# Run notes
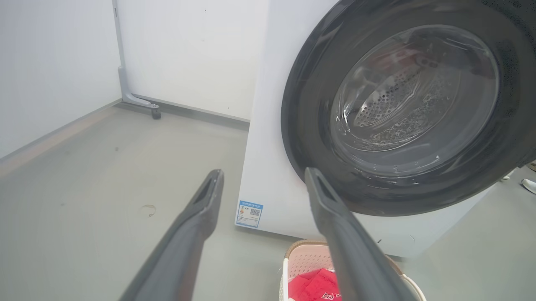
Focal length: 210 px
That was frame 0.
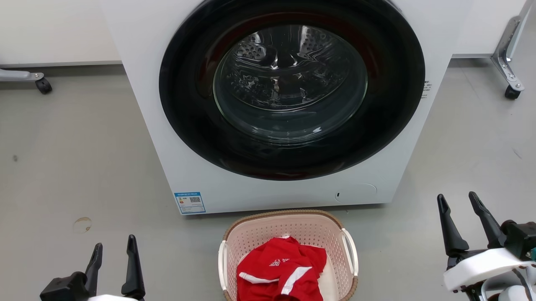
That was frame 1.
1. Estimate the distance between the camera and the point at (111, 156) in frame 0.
Roughly 83.8 cm
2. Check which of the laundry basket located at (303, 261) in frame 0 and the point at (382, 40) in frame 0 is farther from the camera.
The laundry basket located at (303, 261) in frame 0
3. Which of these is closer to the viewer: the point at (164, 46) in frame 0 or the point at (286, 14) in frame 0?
The point at (286, 14) in frame 0
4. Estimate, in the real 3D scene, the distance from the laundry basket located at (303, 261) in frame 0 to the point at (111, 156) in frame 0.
Roughly 85.4 cm
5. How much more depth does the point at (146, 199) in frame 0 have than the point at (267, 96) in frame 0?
Roughly 29.3 cm
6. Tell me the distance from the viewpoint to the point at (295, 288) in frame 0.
Roughly 50.1 cm
